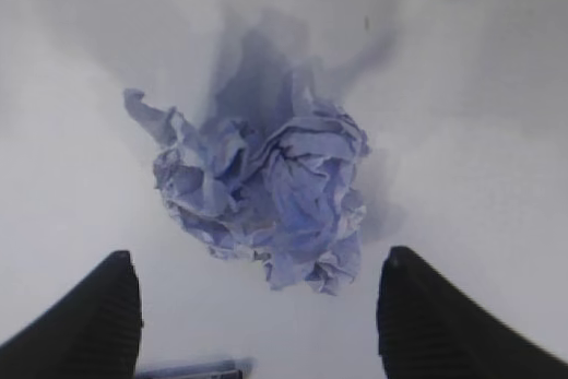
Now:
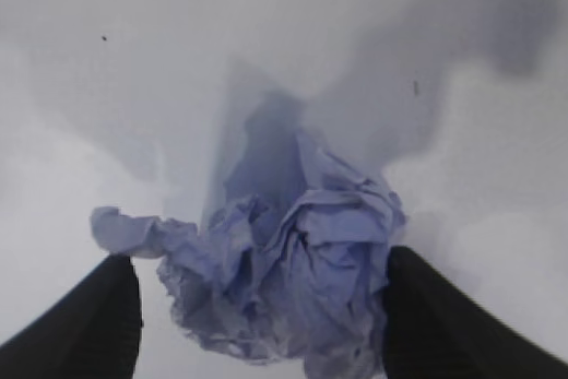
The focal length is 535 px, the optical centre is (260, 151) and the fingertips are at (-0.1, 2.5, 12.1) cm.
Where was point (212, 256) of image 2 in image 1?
[211, 150]
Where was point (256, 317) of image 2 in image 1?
[240, 200]
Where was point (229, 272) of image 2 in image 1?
[225, 162]
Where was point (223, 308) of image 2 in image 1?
[214, 190]
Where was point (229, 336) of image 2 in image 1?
[213, 215]
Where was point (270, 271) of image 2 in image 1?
[251, 175]
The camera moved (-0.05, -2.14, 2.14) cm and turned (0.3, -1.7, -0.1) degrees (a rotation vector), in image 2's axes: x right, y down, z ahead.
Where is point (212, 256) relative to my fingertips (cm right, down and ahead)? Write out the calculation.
In image 1: (211, 150)
Lens distortion: small
Without the rotation = (211, 150) rotated by (-0.3, 1.7, 0.1) degrees = (227, 153)
Shift in y = 153 - 256 = -103 px
Pixels from centre = 153 - 151 = 2 px
Depth = (focal length · move down - pixels from centre · move ahead) / shift = (535 · (-2.14) - 2 · 2.14) / (-103) = (-1144.9 - 4.28) / (-103) = -1149.18 / (-103) = 11.2 cm
Right of the camera = (x - centre x) · depth / focal length = (212 - 260) · 11.2 / 535 = -1.0 cm
Down from the camera = (y - centre y) · depth / focal length = (256 - 151) · 11.2 / 535 = 2.2 cm
From the fingertips = (right, down, depth) - fingertips = (-1.0, 2.2, 11.2) - (-0.1, 2.5, 12.1) = (-0.9, -0.3, -0.9) cm
Between the fingers? yes
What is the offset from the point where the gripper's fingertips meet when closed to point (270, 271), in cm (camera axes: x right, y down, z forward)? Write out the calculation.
In image 1: (251, 175)
Lens distortion: small
Without the rotation = (251, 175) rotated by (-0.3, 1.7, 0.1) degrees = (267, 178)
Shift in y = 178 - 271 = -93 px
Pixels from centre = 178 - 151 = 27 px
Depth = (focal length · move down - pixels from centre · move ahead) / shift = (535 · (-2.14) - 27 · 2.14) / (-93) = (-1144.9 - 57.78) / (-93) = -1202.68 / (-93) = 12.9 cm
Right of the camera = (x - centre x) · depth / focal length = (270 - 260) · 12.9 / 535 = 0.2 cm
Down from the camera = (y - centre y) · depth / focal length = (271 - 151) · 12.9 / 535 = 2.9 cm
From the fingertips = (right, down, depth) - fingertips = (0.2, 2.9, 12.9) - (-0.1, 2.5, 12.1) = (0.3, 0.4, 0.8) cm
Between the fingers? maybe
